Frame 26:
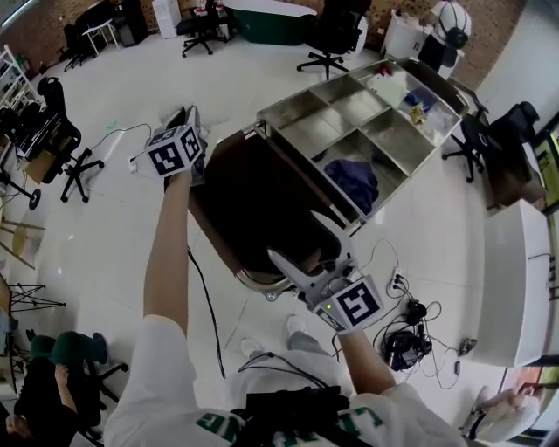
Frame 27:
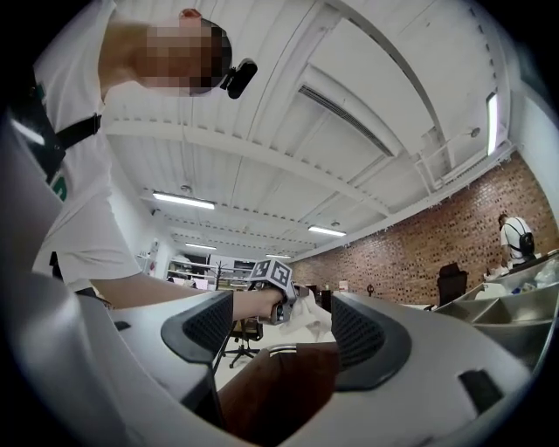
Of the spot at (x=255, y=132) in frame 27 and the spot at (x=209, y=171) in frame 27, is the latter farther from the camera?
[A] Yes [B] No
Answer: A
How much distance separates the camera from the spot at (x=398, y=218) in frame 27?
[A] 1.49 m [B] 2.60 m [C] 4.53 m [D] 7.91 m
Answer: B
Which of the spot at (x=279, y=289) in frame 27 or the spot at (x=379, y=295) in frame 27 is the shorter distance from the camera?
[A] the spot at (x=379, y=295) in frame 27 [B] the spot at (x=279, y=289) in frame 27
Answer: B
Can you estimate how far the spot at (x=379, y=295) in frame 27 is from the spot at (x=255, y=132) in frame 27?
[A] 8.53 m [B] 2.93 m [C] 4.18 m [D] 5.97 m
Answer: C
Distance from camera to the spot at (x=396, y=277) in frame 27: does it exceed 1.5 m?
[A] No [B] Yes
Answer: B
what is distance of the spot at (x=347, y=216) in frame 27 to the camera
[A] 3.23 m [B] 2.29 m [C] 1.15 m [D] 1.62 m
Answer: A
